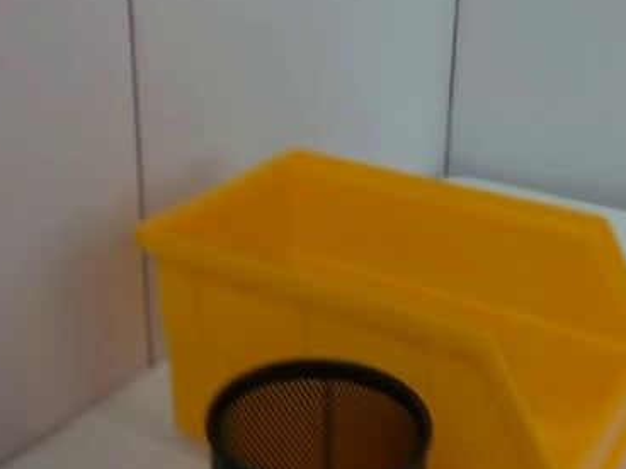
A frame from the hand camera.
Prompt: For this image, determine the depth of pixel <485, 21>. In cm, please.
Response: 86.1 centimetres

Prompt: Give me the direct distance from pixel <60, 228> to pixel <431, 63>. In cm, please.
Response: 43.0 centimetres

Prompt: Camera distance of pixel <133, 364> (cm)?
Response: 58.9 centimetres

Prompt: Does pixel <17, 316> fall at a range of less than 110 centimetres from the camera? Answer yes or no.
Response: yes

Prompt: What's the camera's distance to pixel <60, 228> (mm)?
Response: 510 millimetres

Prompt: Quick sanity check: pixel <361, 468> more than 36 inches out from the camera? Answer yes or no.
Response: no

